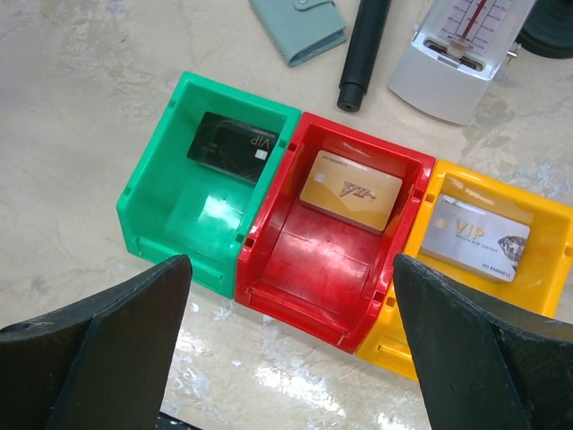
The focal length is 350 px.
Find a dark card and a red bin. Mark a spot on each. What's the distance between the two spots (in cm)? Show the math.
Dark card: pixel (229, 145), depth ≈ 35.9 cm
Red bin: pixel (313, 270), depth ≈ 35.8 cm
Offset in the image plane ≈ 15.3 cm
Depth offset = 35.9 - 35.8 = 0.1 cm
Straight-line distance = √(offset in the image plane² + depth offset²) = √(15.3² + 0.1²) = 15.3 cm
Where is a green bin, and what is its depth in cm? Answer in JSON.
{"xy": [180, 206], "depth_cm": 38.6}
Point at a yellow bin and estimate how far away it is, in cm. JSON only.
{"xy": [535, 288], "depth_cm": 28.2}
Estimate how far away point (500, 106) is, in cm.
37.1
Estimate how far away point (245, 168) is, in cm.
35.5
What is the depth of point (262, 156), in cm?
35.4
